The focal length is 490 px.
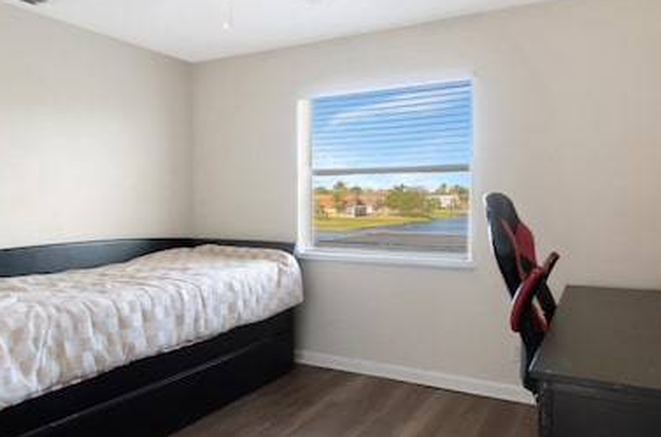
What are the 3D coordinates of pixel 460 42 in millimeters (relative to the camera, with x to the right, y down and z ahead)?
(825, -1113, 3016)

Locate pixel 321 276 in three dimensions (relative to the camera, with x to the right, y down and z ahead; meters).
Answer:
(-0.06, 0.42, 3.60)

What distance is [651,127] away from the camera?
8.25 feet

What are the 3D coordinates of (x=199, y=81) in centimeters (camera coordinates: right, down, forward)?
(-111, -117, 414)

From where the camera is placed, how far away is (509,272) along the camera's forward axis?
5.72 ft

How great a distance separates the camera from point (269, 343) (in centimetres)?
329

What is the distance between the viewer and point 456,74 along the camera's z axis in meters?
3.04

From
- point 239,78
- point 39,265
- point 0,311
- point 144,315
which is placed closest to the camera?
point 0,311

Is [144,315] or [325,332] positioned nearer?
[144,315]

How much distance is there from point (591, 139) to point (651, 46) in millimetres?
555

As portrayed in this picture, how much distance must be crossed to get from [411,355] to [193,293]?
1494 mm

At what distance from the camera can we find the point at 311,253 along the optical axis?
143 inches

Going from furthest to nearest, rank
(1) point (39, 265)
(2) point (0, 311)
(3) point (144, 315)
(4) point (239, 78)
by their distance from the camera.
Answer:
(4) point (239, 78) > (1) point (39, 265) > (3) point (144, 315) > (2) point (0, 311)

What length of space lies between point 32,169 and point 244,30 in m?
1.61

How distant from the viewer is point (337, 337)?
3553 millimetres

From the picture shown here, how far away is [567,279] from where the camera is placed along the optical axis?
277 centimetres

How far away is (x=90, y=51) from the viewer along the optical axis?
11.1 ft

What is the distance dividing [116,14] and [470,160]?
241 centimetres

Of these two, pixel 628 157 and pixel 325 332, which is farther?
pixel 325 332

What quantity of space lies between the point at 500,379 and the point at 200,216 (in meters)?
2.65

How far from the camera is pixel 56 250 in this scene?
10.4 feet

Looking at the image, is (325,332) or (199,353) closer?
(199,353)

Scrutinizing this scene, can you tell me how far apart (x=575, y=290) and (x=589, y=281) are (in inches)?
10.5
